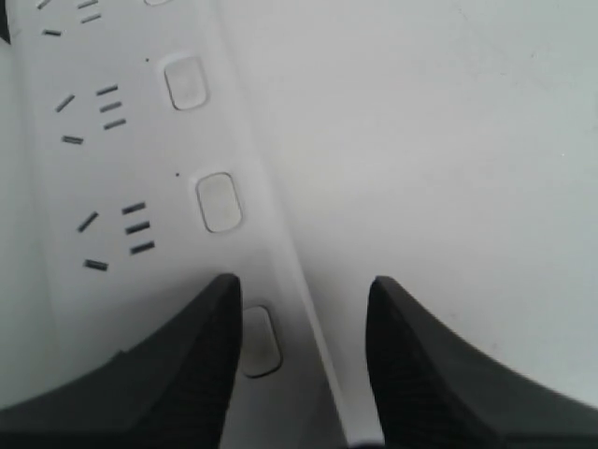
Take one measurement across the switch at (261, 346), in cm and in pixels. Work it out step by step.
Actual size ~ 1.7 cm
Edges: (261, 306), (261, 376)
Size in pixels = 376 - 306 = 70 px
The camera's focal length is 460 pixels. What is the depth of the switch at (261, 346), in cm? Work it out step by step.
Depth = focal length * actual size / size in pixels = 460 * 1.7 / 70 = 11.2 cm
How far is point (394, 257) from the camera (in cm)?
14.1
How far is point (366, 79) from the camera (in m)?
0.159
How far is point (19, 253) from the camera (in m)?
0.161
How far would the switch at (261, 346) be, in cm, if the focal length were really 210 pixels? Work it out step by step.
Depth = focal length * actual size / size in pixels = 210 * 1.7 / 70 = 5.1 cm
